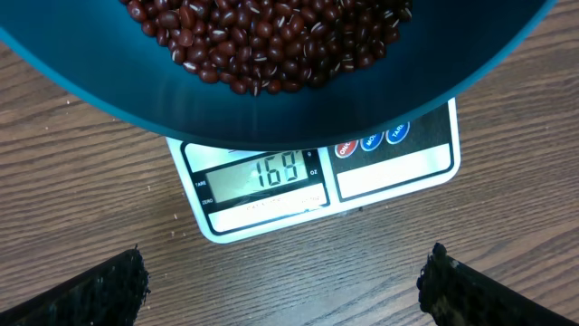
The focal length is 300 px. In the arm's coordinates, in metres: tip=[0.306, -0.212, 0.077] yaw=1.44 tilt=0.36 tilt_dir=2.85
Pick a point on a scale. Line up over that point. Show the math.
Scale: at (258, 191)
Spot straight below the gripper: (281, 211)
Offset right in the picture ~ -0.013 m
Offset up in the picture ~ 0.011 m
Picture right, in the arm's axes = (cos(yaw), sin(yaw)) = (cos(1.44), sin(1.44)) = (0.130, 0.991)
Picture up, in the arm's axes = (-sin(yaw), cos(yaw)) = (-0.991, 0.130)
Move = offset right * picture right + offset up * picture up = -0.013 * (0.130, 0.991) + 0.011 * (-0.991, 0.130) = (-0.013, -0.011) m
Target = tip + move = (0.306, -0.212) + (-0.013, -0.011) = (0.293, -0.223) m
Distance to move = sqrt((-0.013)**2 + (-0.011)**2) = 0.017 m
Lined up to begin with (within 0.02 m)? 0.017 < 0.02, so yes
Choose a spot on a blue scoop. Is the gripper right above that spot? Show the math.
Blue scoop: at (79, 39)
Spot straight below the gripper: (281, 211)
Offset right in the picture ~ -0.062 m
Offset up in the picture ~ 0.070 m
Picture right, in the arm's axes = (cos(yaw), sin(yaw)) = (cos(1.44), sin(1.44)) = (0.130, 0.991)
Picture up, in the arm's axes = (-sin(yaw), cos(yaw)) = (-0.991, 0.130)
Move = offset right * picture right + offset up * picture up = -0.062 * (0.130, 0.991) + 0.070 * (-0.991, 0.130) = (-0.077, -0.052) m
Target = tip + move = (0.306, -0.212) + (-0.077, -0.052) = (0.229, -0.264) m
Distance to move = sqrt((-0.077)**2 + (-0.052)**2) = 0.093 m
Lined up (within 0.02 m)? 0.093 >= 0.02, so no
